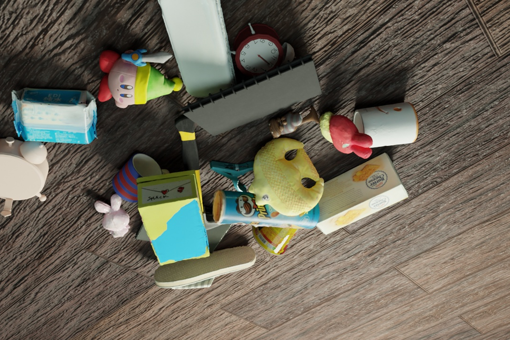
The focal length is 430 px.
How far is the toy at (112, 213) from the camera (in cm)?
99.9
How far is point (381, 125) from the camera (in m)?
0.83
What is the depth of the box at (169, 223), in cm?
90.9
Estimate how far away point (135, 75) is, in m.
0.70
